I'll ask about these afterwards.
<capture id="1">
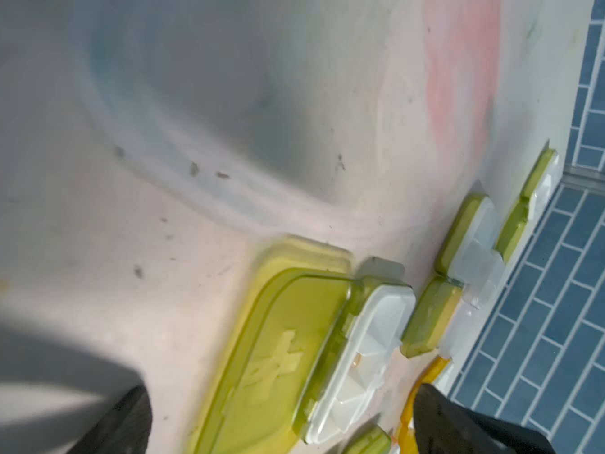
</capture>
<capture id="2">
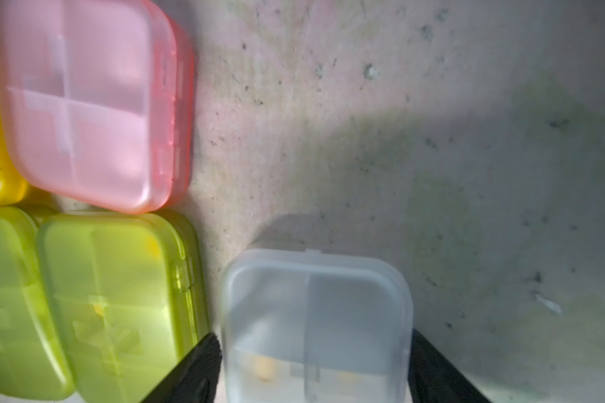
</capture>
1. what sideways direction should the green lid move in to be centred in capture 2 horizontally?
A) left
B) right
B) right
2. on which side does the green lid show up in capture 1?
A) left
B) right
B) right
